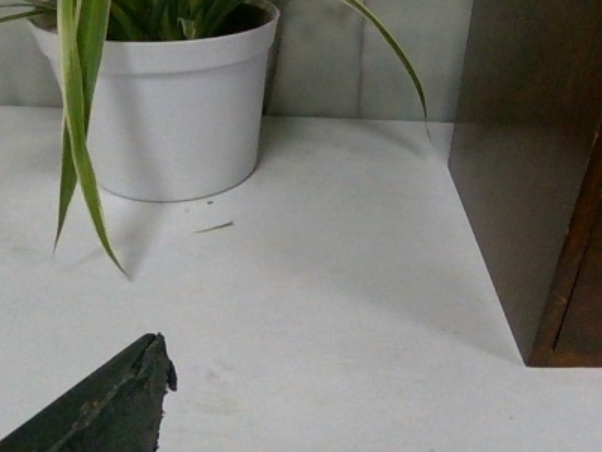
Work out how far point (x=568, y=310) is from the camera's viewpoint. 29.7 centimeters.
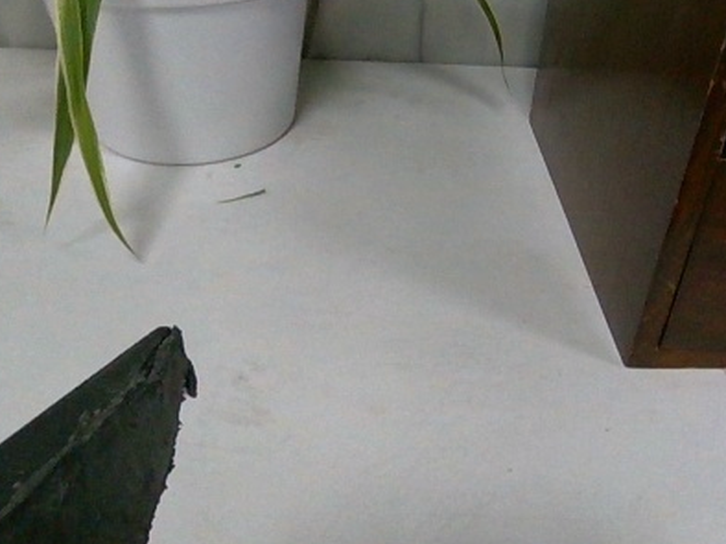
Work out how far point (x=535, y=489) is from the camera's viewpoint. 28.4 centimeters.
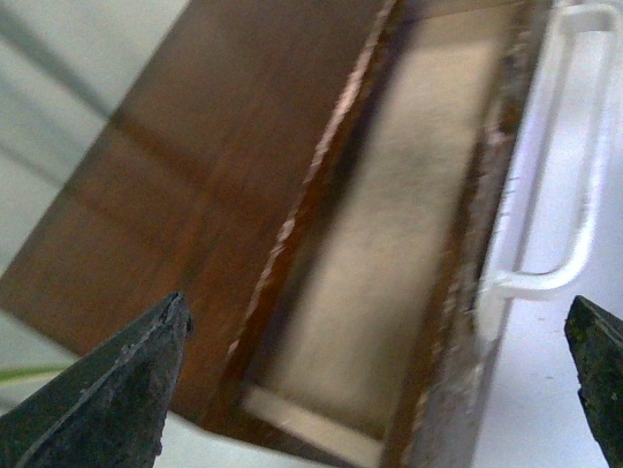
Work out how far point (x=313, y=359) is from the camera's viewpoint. 21.9 centimeters.
